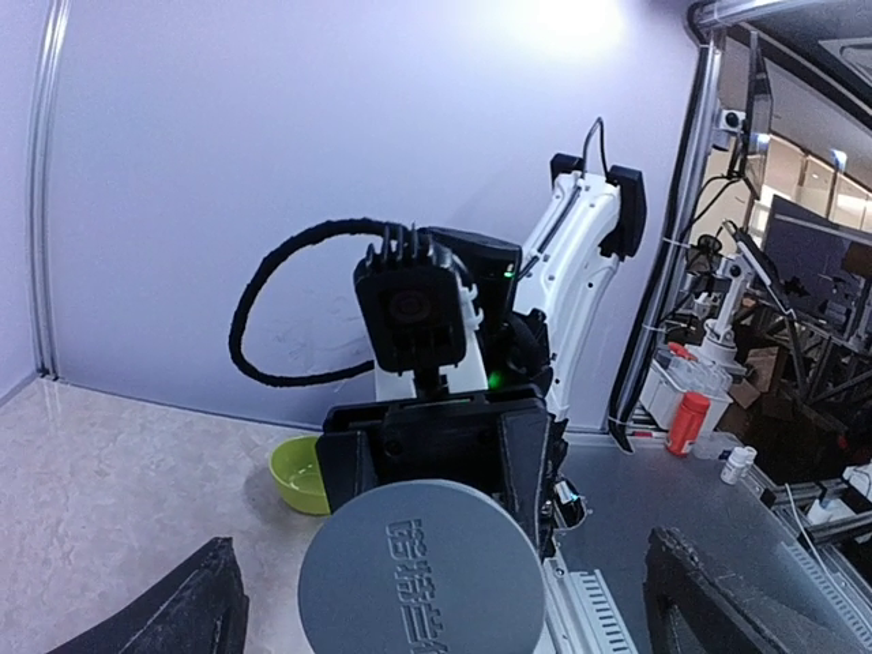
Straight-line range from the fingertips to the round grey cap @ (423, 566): 1.0 cm.
